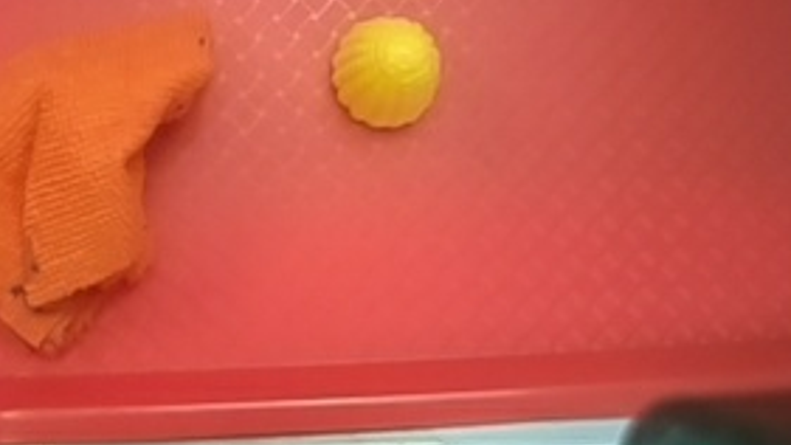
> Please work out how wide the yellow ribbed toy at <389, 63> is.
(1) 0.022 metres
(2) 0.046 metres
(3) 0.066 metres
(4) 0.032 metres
4
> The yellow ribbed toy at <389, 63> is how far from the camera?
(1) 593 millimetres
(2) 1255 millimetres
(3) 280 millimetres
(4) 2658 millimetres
3
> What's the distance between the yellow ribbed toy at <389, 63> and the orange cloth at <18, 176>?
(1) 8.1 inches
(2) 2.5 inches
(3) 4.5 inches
3
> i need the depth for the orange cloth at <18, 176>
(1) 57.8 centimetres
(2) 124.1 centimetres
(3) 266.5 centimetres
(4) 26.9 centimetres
4
